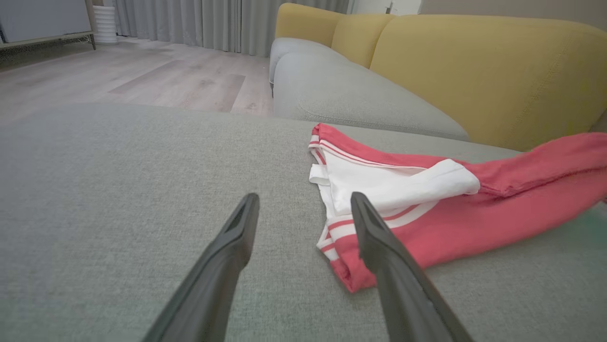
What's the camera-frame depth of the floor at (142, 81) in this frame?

155.3 centimeters

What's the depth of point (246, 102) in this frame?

155.2 centimeters

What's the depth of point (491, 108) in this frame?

68.1 centimeters

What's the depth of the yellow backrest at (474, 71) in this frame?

74.4 centimeters

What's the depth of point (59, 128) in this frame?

26.5 centimeters

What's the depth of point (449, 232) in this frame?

20.1 centimeters

